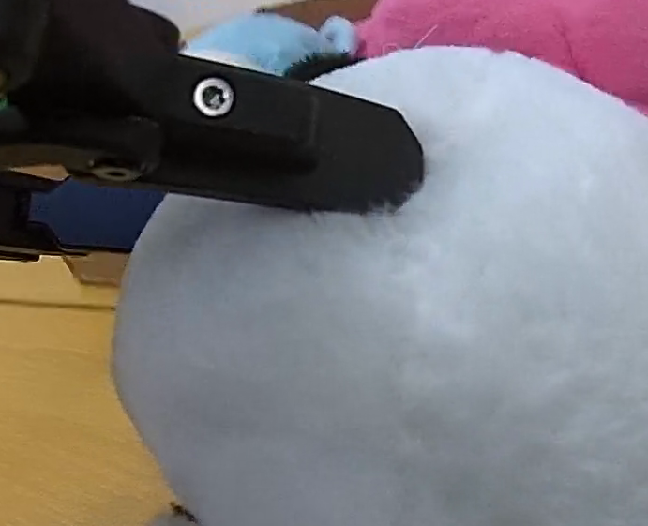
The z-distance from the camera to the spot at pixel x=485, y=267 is 7.9 centimeters.
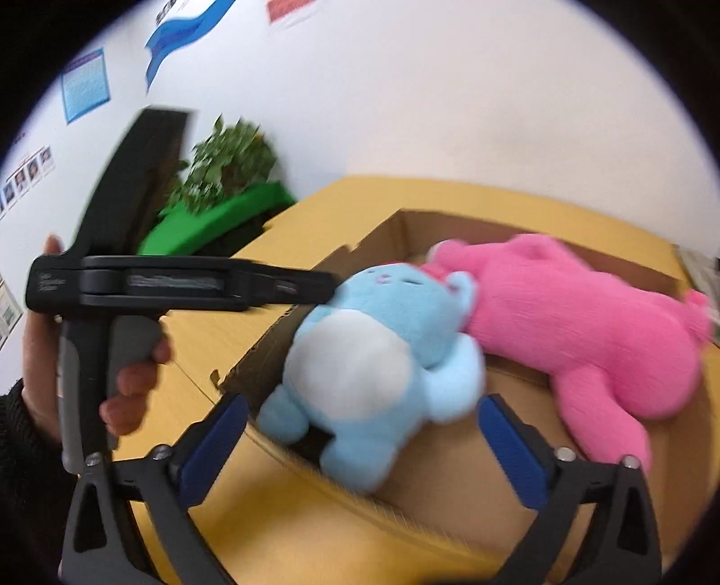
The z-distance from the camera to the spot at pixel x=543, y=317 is 19.6 centimeters.
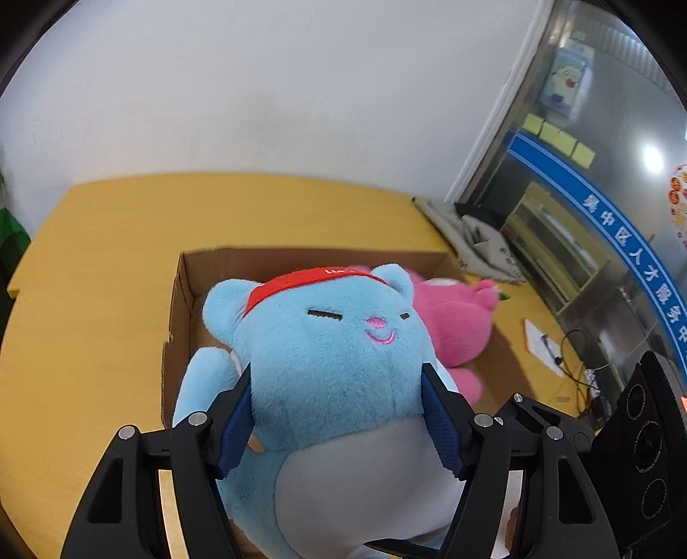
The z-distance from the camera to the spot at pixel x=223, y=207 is 50.1 centimeters.
